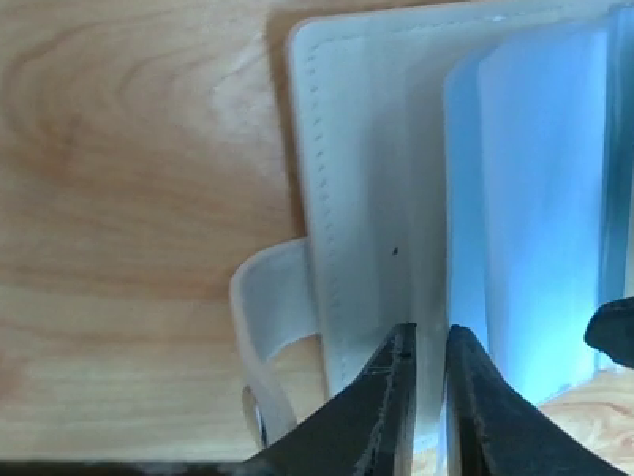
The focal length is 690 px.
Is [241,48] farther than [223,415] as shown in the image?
No

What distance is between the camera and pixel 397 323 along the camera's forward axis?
5.98 inches

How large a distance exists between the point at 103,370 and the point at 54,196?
34 millimetres

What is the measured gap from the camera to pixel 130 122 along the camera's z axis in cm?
12.0

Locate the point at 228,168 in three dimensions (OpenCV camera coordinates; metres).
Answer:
(-0.015, -0.012, 0.128)

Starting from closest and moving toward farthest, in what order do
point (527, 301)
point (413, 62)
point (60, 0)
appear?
point (60, 0) < point (413, 62) < point (527, 301)

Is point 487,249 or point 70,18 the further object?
point 487,249

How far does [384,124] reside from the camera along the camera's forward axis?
13.6 cm

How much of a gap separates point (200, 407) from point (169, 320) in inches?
0.84

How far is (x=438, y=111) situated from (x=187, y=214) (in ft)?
0.175

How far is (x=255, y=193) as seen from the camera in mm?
132

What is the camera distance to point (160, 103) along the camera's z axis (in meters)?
0.120

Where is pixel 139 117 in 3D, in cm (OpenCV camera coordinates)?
(-2.8, -2.0, 12.0)

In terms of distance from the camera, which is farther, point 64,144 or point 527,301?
point 527,301

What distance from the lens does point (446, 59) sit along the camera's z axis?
13.6 cm

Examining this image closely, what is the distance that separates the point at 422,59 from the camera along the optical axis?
0.134 metres

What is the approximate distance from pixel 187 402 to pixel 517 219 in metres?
0.080

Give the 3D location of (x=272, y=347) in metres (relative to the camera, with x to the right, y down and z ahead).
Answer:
(-0.009, 0.022, 0.144)

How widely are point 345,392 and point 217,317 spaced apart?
0.043m

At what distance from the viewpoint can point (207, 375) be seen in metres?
0.141

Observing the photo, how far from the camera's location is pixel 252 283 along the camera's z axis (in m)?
0.137

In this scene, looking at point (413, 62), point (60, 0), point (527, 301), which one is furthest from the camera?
point (527, 301)

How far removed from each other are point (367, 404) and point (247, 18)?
2.68 inches
